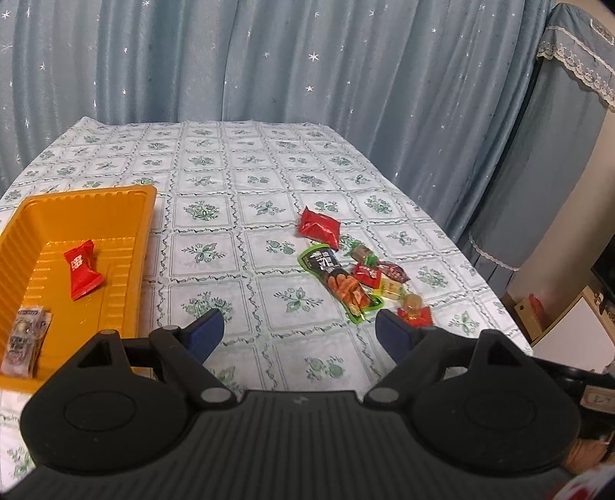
Distance of the red candy near [82, 269] from the lens (centimetres)? Reply in plain English.
Looks like 25.2 centimetres.

Find out if the red packet near [319, 227] is farther than 70 centimetres from the camera
no

Compute the depth of the orange tray near [127, 227] in camera coordinates. Give it in centimetres. Reply in plain English.
33.2 centimetres.

In this picture, how far from the camera is the table near [246, 184] (centimetres)? Reply in plain English.
I'd say 48.7 centimetres.

How far into the scene is pixel [479, 247], counting from the camera (centimetres)? Reply in plain English.
Looks like 121.1 centimetres.

Is the distance from the camera to pixel [513, 231] greater than the distance to pixel [280, 203]?
yes

